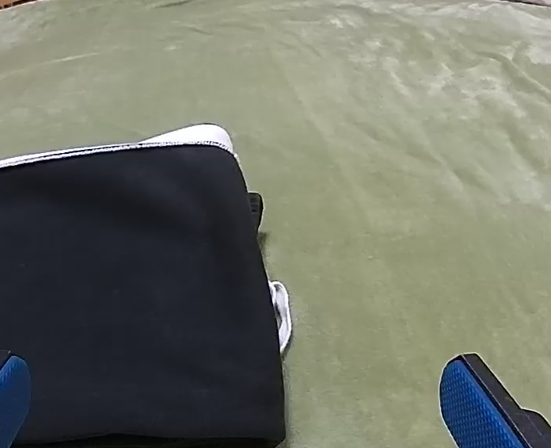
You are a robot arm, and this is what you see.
Depth of the spot at pixel (29, 223) from the viewer? Use a full sentence. Answer: Relative to the camera, the spot at pixel (29, 223) sits at a depth of 33.1 centimeters.
Determine whether the spot at pixel (326, 81) is located at a distance greater than 120 centimeters from the camera. Answer: No
How much distance separates the camera from the spot at pixel (529, 401)? Use a full sentence. Answer: Relative to the camera, the spot at pixel (529, 401) sits at a depth of 26.3 centimeters.
Give the depth of the spot at pixel (289, 63) relative to the camera. Use a full sentence. Answer: Along the camera's viewing axis, the spot at pixel (289, 63) is 66.0 centimeters out.
Is the separation between the spot at pixel (476, 236) and the camera under 20 centimeters? Answer: No
Measure the straight-line distance from the spot at pixel (1, 90) to the spot at pixel (535, 341). Use a full sentence. Answer: The direct distance between the spot at pixel (1, 90) and the spot at pixel (535, 341) works out to 81.3 centimeters.
